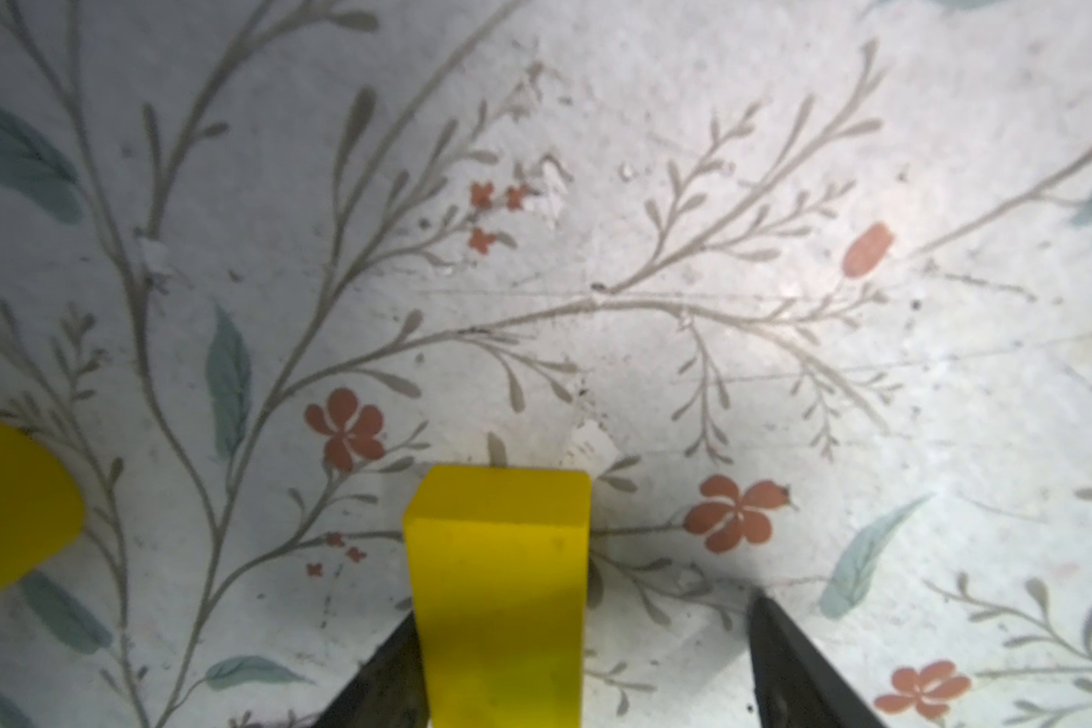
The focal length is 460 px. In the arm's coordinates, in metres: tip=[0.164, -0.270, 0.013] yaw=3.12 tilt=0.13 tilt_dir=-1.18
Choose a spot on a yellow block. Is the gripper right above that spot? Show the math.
Yellow block: pixel (505, 615)
Going straight down, the gripper lands at: (589, 631)
Offset right in the picture ≈ -0.014 m
Offset up in the picture ≈ 0.015 m
Picture right, in the arm's axes = (cos(yaw), sin(yaw)) = (cos(3.12), sin(3.12)) = (-1.000, 0.022)
Picture up, in the arm's axes = (-sin(yaw), cos(yaw)) = (-0.022, -1.000)
Move = offset right × picture right + offset up × picture up = -0.014 × (-1.000, 0.022) + 0.015 × (-0.022, -1.000) = (0.014, -0.015) m
Goal = tip + move = (0.164, -0.270) + (0.014, -0.015) = (0.178, -0.285) m
Distance to move = √(0.014² + (-0.015)²) = 0.021 m
Lined up (within 0.02 m)? 0.021 ≥ 0.02, so no
